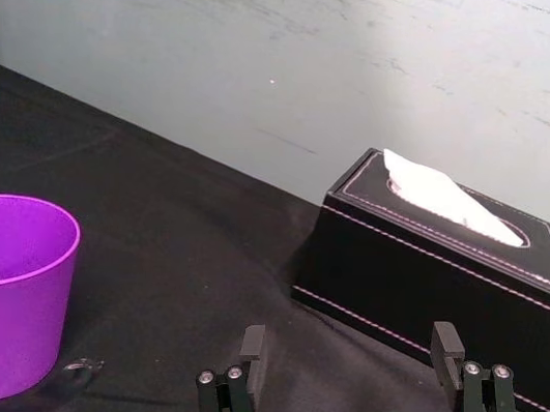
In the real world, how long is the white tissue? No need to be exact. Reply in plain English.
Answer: My estimate is 11 cm.
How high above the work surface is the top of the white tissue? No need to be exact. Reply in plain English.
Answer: It reaches 11 cm.
